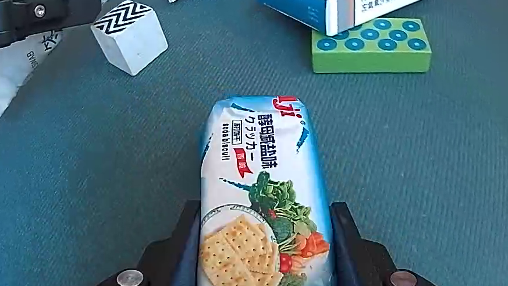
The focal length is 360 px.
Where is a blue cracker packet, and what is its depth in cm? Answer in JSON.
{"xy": [265, 272], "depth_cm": 9.3}
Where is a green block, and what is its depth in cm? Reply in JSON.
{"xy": [384, 43], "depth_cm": 16.7}
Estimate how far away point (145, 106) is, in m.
0.18
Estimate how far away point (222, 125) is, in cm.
13.1
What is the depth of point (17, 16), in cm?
10.7
